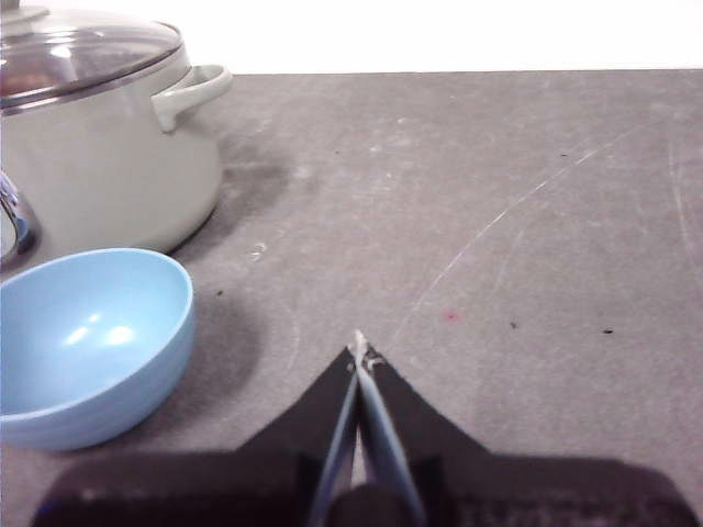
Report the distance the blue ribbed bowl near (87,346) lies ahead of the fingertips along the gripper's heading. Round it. approx. 14 centimeters
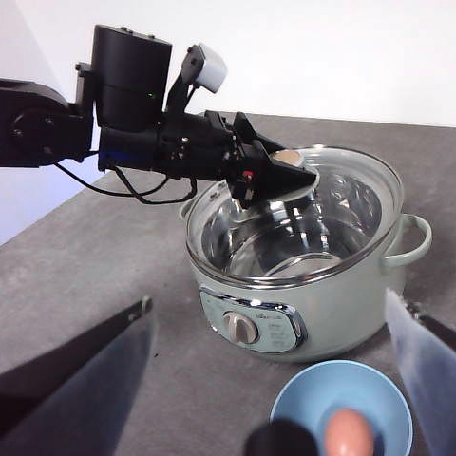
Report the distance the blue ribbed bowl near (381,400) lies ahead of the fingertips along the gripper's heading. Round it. approx. 19 centimeters
